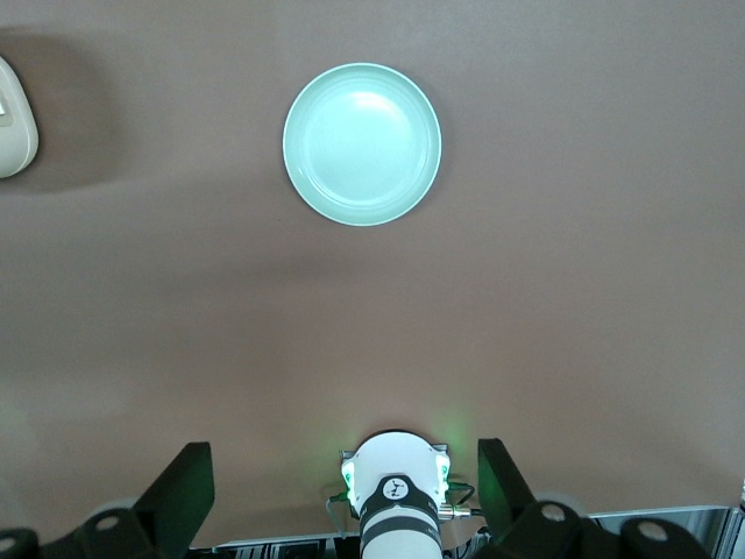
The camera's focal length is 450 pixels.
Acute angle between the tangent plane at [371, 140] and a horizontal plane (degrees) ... 0
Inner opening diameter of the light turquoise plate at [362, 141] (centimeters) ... 18.2
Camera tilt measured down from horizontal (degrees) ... 68
